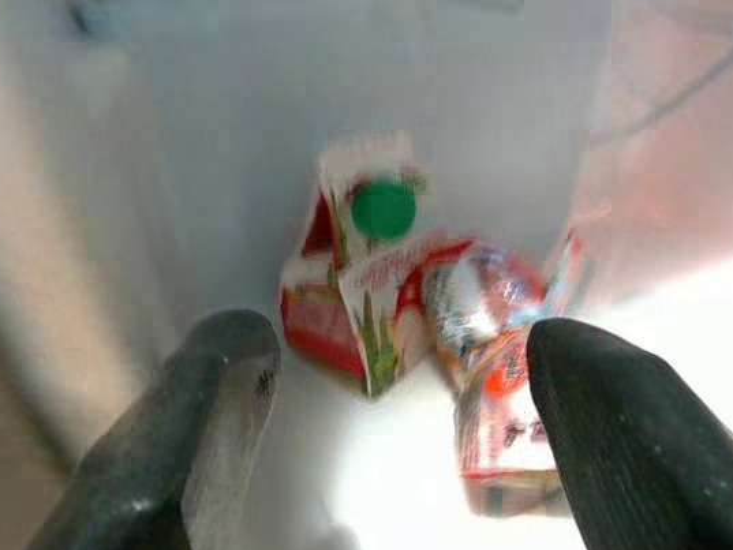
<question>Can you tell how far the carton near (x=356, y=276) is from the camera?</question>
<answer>Judging by eye, the carton near (x=356, y=276) is 24.1 cm from the camera.</answer>
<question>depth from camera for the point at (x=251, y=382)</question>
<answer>The point at (x=251, y=382) lies at roughly 8.0 cm from the camera.</answer>
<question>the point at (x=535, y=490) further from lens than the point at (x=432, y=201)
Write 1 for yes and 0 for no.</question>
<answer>0</answer>
